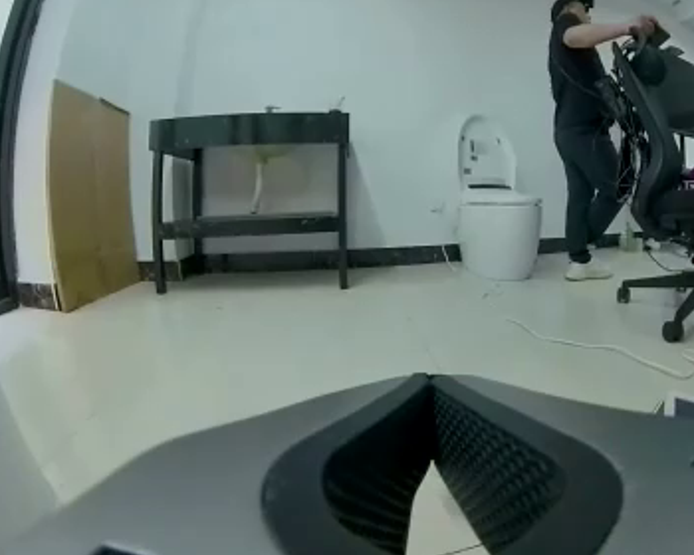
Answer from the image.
In this image, the depth of pixel <203, 119> is roughly one hundred thirty-one centimetres.
Pixel <340, 121> lies at roughly one hundred thirty-one centimetres from the camera.
In camera coordinates, pixel <415, 213> has a depth of one hundred ninety-two centimetres.
The camera sees pixel <415, 244> at a depth of one hundred ninety-seven centimetres.
In camera coordinates, pixel <431, 110> has a depth of one hundred seventy-three centimetres.
Between pixel <159, 341> and pixel <554, 203>, the one more in the foreground is pixel <159, 341>.
